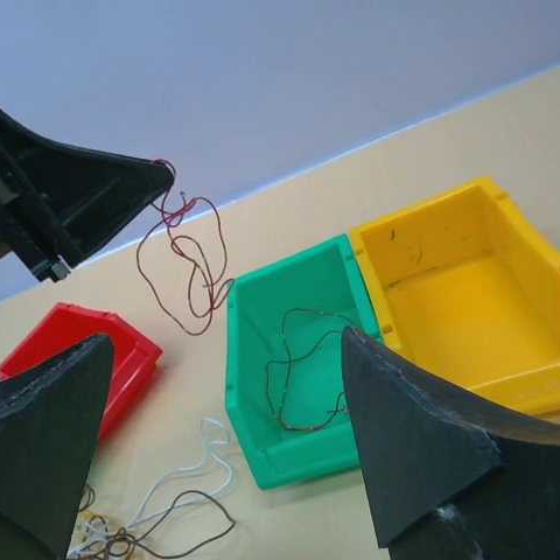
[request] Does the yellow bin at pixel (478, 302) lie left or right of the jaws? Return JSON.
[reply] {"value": "right"}
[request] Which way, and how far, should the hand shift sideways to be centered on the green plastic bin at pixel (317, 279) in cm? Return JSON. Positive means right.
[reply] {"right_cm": 7.6}
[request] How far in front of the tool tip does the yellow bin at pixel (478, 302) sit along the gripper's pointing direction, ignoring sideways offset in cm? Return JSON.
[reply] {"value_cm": 14.9}
